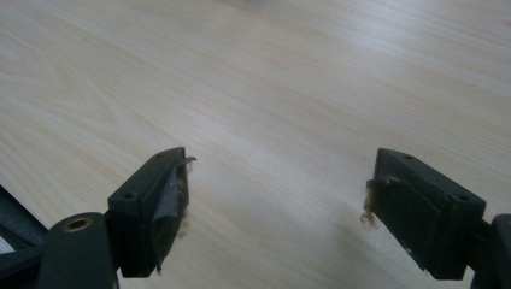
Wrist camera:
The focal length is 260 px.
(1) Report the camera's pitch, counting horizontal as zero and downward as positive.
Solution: 62 degrees
